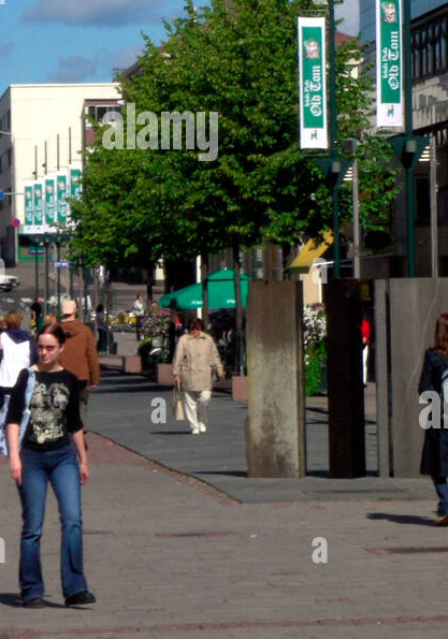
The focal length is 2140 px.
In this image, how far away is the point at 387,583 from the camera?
13.8 metres

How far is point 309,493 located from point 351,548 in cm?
438

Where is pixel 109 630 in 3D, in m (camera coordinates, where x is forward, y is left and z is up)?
(11.92, 0.64, -1.71)

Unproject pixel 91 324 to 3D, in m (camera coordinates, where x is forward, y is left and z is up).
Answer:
(78.00, 4.81, -0.20)

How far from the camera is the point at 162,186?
147ft

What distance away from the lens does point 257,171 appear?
145 ft

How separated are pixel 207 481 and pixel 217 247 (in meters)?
24.8

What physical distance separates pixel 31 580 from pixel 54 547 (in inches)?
120

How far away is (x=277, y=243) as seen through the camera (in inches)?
1793

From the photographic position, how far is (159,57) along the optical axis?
2030 inches

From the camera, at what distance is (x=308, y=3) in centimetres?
4558

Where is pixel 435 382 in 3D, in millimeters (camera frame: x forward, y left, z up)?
(17958, -1762, -525)

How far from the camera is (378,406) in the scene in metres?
21.7

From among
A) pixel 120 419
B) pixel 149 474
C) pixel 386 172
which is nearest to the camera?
pixel 149 474

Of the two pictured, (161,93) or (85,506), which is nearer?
(85,506)

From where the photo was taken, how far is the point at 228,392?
4254 centimetres

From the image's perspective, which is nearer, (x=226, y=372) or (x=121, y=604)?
(x=121, y=604)

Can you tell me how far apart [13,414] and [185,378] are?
1578 centimetres

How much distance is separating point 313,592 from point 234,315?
108ft

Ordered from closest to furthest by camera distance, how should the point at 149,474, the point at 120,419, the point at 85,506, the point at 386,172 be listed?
the point at 85,506 < the point at 149,474 < the point at 120,419 < the point at 386,172

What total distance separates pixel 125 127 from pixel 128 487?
34399mm

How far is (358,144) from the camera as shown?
48.8 m

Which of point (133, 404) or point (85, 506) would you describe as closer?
point (85, 506)
